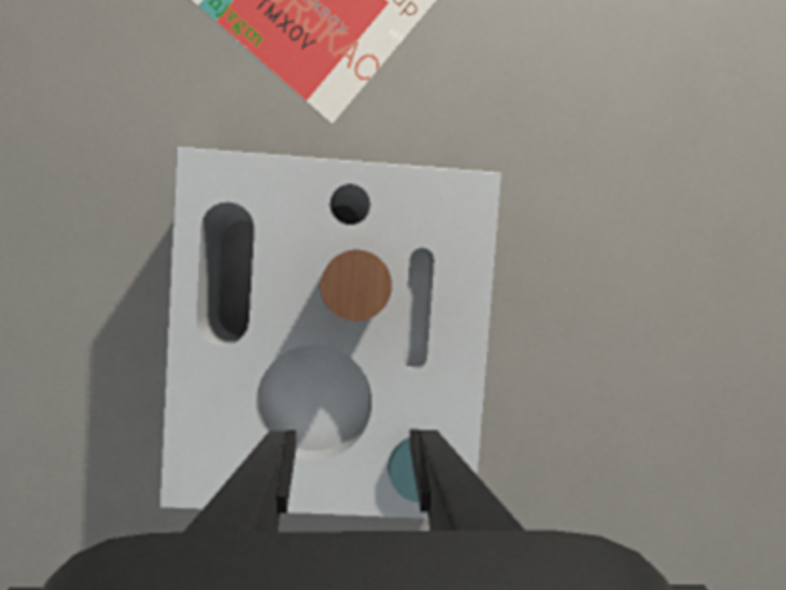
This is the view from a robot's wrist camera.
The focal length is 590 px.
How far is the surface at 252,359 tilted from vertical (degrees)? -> 90°
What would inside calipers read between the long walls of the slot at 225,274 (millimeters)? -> 23 mm
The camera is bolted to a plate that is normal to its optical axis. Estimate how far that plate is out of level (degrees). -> 8°
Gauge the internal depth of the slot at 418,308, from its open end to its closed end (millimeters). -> 10 mm
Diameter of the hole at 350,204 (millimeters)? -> 18 mm
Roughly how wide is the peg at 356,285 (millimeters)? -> 28 mm
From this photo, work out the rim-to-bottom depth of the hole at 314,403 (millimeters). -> 15 mm
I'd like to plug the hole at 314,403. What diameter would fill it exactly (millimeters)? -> 51 mm
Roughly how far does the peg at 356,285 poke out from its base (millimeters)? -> 23 mm
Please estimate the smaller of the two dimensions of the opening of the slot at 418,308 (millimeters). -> 11 mm
